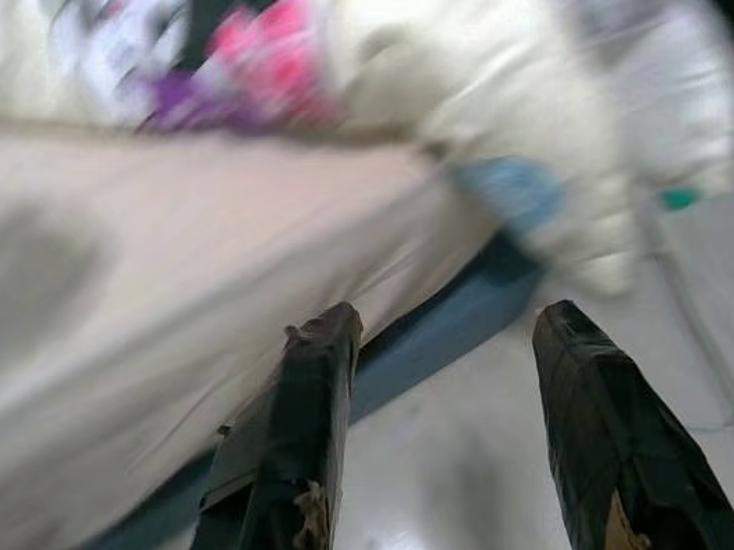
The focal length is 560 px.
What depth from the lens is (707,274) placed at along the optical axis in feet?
2.683

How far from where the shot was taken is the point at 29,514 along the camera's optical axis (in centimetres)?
40.9

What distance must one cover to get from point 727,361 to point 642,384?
83.2 cm

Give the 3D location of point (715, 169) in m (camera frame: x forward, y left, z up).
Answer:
(0.381, -0.243, 0.074)

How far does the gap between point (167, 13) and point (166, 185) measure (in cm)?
10.9

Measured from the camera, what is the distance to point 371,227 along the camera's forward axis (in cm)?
38.9

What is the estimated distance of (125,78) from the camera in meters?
0.365

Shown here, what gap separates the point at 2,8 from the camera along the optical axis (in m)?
0.360

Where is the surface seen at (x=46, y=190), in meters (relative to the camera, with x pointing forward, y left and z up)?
(0.389, 0.218, 0.058)

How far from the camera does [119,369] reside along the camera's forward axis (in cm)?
35.9

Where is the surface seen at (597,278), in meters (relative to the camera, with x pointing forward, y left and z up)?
(0.411, -0.171, -0.002)

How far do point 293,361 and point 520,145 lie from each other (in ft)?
0.927

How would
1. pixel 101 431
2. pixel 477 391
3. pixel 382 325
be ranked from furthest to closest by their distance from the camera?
pixel 477 391
pixel 382 325
pixel 101 431

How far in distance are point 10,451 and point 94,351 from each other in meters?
0.080

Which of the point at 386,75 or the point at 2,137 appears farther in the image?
the point at 2,137

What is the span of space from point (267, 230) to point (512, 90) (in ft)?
0.574

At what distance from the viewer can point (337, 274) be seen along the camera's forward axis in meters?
0.400

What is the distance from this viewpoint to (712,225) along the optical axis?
0.848m

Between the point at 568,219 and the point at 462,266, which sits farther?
the point at 462,266

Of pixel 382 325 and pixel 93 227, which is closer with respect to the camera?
pixel 93 227

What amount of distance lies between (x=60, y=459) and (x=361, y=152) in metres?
0.285

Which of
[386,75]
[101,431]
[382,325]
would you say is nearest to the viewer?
[386,75]

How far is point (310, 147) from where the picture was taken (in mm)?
391
